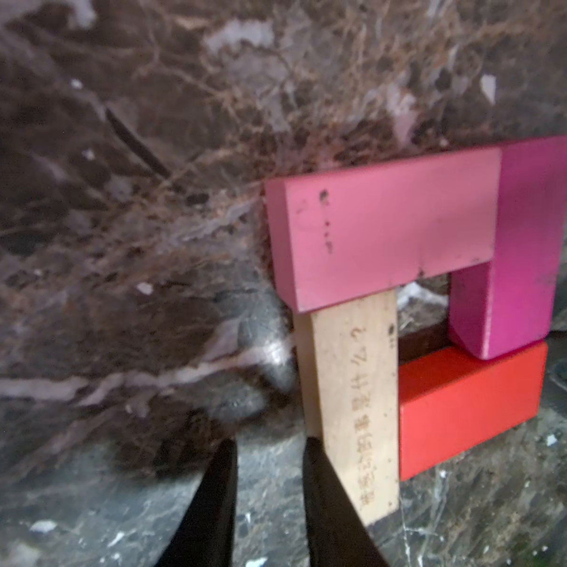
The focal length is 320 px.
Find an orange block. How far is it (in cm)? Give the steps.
Pixel: (468, 398)
Edges: (442, 349), (487, 439)
Size in the image = sqrt((487 - 442)^2 + (439 - 349)^2) = 101 px
Real size: about 3.3 cm
Distance = focal length * real size / size in the image = 320 * 3.3 / 101 = 10.5 cm
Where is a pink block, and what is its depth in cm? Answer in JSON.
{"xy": [370, 227], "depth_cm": 7.5}
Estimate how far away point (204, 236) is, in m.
0.08
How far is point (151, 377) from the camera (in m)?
0.08
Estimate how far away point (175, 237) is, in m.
0.08
